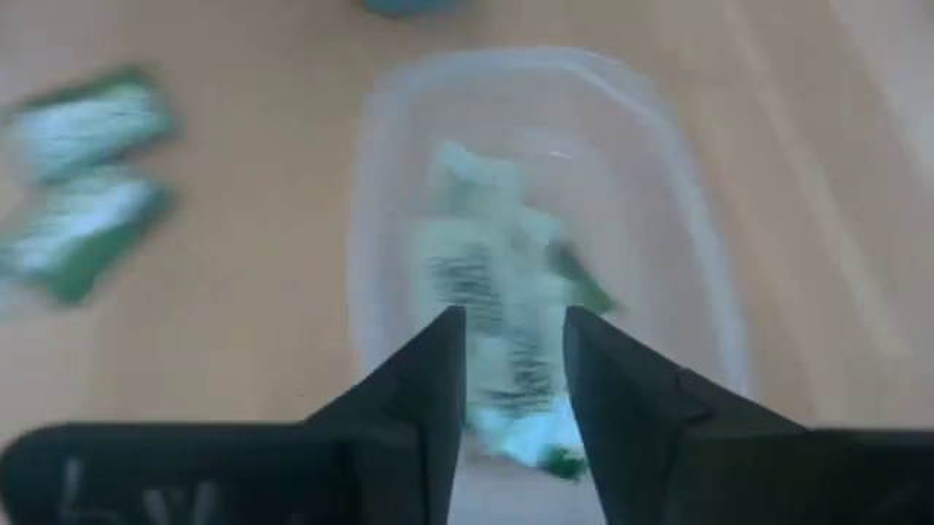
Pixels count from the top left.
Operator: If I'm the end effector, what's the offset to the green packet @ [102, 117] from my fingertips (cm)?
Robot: The green packet @ [102, 117] is 15.2 centimetres left, 4.5 centimetres up and 9.3 centimetres forward.
